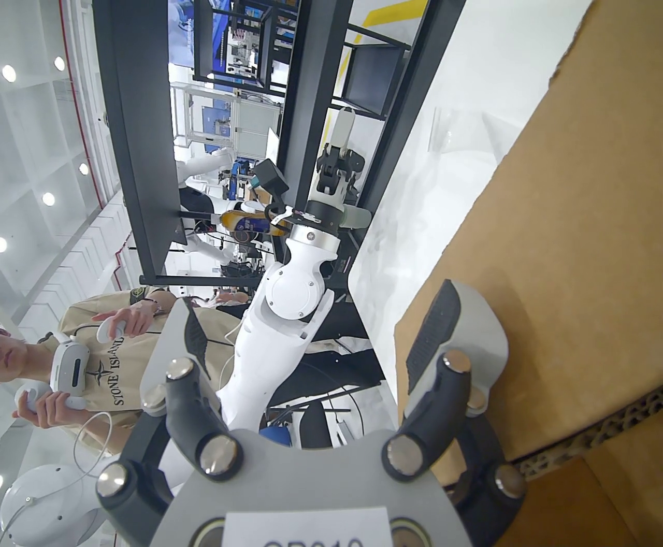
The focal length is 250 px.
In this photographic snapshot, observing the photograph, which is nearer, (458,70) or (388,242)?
(458,70)

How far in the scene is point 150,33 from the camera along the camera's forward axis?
0.41 metres

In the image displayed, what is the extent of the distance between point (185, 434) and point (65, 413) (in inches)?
31.36

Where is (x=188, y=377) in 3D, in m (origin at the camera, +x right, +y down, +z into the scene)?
(-0.041, 0.031, 0.076)

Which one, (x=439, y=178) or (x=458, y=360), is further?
(x=439, y=178)

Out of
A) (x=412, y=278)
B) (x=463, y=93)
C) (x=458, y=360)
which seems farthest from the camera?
(x=412, y=278)

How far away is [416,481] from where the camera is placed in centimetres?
5.8

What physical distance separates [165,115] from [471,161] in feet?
2.09

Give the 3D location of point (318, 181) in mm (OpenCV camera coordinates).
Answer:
(-7, -124, 332)

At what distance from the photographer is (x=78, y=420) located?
0.56 metres

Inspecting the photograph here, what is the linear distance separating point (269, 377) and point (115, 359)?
554mm

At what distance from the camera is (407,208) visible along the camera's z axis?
0.40 meters

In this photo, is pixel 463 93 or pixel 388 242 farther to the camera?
pixel 388 242

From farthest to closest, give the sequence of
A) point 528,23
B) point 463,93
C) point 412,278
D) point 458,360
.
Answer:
1. point 412,278
2. point 463,93
3. point 528,23
4. point 458,360

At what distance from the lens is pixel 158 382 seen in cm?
8.1

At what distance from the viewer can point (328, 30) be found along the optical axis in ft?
1.20

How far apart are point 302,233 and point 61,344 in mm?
734

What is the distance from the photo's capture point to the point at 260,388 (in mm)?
399

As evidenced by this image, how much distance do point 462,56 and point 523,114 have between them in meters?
0.13

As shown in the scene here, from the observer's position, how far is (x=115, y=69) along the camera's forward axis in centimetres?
32.5

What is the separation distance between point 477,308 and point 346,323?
82.0 cm

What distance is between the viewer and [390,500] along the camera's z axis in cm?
5.6

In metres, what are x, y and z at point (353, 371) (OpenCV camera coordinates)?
(0.101, 0.327, 0.850)
